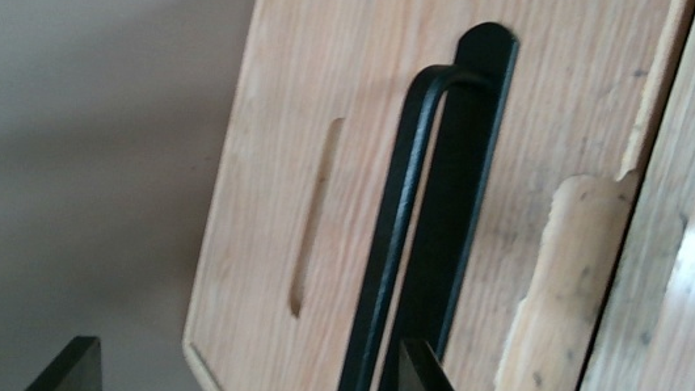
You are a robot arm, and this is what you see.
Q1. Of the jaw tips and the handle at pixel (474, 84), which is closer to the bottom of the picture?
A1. The jaw tips

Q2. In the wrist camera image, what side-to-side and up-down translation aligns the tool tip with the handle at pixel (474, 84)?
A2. Right 0.087 m, then up 0.074 m

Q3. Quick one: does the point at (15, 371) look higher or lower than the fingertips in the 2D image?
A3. Lower

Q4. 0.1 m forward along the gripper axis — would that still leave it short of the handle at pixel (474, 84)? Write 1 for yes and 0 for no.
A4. 0

